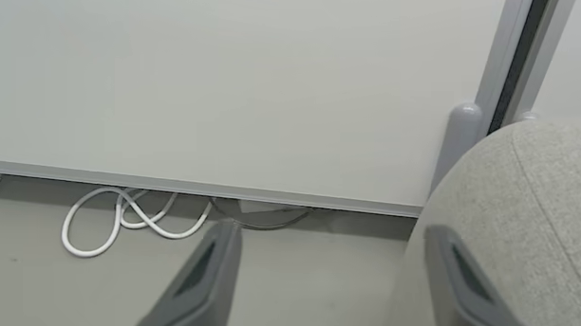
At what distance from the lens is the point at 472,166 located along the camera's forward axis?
30.0cm

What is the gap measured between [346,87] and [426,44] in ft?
0.346

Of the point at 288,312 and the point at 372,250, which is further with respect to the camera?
the point at 372,250

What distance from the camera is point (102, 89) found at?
0.611m

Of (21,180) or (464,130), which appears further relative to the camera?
(21,180)

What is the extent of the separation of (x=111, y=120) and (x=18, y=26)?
143 millimetres

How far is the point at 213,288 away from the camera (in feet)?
0.276

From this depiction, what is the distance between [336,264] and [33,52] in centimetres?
46.4

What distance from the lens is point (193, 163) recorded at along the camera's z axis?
652mm

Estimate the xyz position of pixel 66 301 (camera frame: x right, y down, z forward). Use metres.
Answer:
(-0.269, 0.168, 0.569)

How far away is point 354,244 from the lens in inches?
27.10

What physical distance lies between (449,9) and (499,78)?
10.7 cm

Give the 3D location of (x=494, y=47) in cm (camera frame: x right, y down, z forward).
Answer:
(23.6, -13.4, 53.4)

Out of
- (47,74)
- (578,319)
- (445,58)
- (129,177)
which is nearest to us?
(578,319)

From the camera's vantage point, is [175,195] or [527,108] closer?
[527,108]

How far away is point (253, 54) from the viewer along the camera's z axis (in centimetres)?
56.9

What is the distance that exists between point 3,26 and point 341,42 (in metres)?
0.393

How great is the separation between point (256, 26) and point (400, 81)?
0.179 meters

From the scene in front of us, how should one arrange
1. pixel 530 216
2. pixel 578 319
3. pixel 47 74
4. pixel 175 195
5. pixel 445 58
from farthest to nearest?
1. pixel 175 195
2. pixel 47 74
3. pixel 445 58
4. pixel 530 216
5. pixel 578 319

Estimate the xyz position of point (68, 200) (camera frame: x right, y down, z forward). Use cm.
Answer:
(-33.8, 5.9, 74.0)

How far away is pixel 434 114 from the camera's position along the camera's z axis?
0.582 metres

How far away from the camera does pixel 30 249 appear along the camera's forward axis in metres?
0.642

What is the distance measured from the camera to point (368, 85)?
0.571 metres
